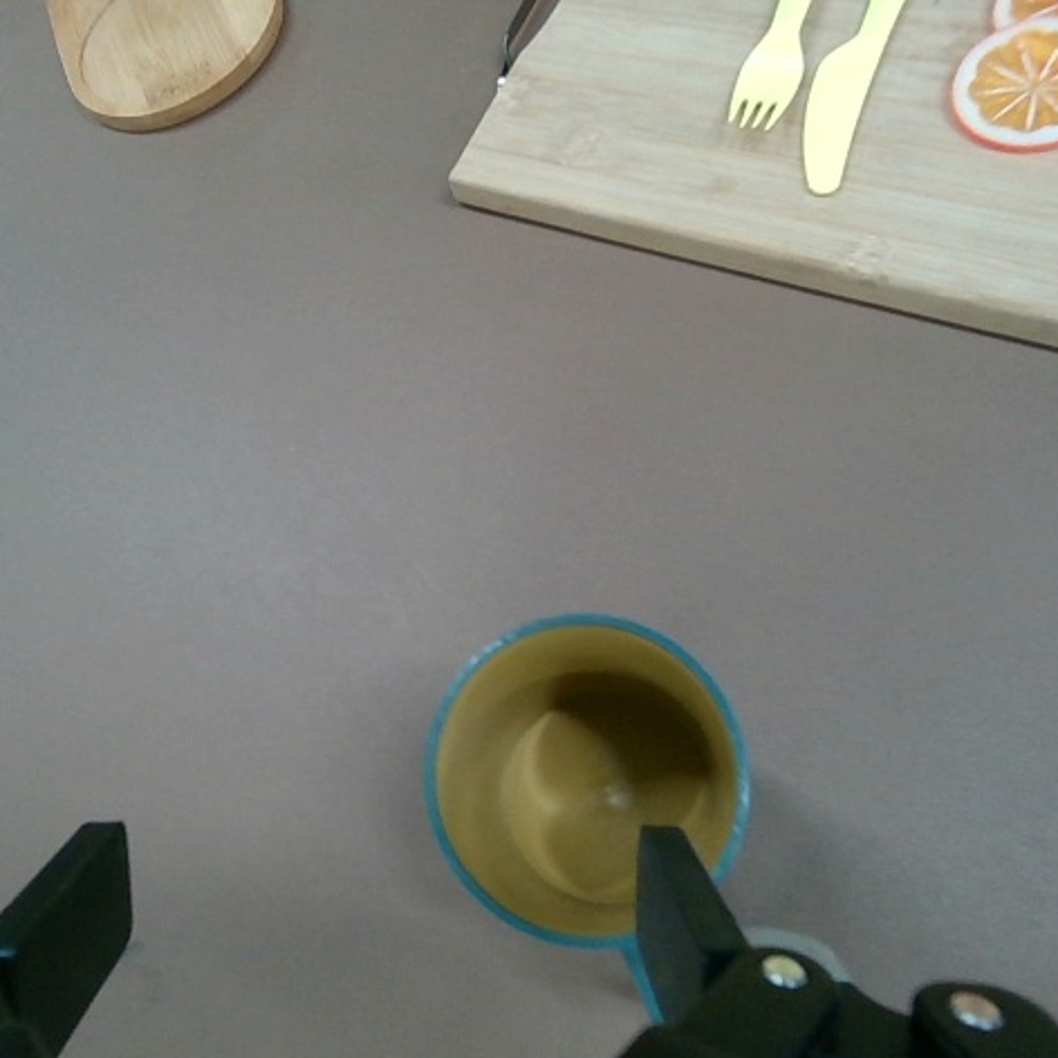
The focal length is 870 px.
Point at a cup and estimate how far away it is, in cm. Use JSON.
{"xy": [581, 734], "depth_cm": 31.6}
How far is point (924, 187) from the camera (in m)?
0.34
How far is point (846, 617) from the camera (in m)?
0.31
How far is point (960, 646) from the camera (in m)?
0.29
